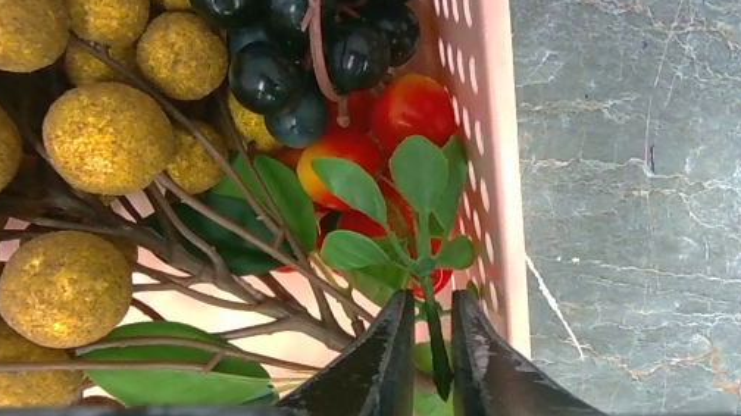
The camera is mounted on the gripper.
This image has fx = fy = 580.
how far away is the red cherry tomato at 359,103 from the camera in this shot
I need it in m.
Roughly 0.164 m
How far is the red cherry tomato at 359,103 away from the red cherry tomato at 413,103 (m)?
Roughly 0.018 m
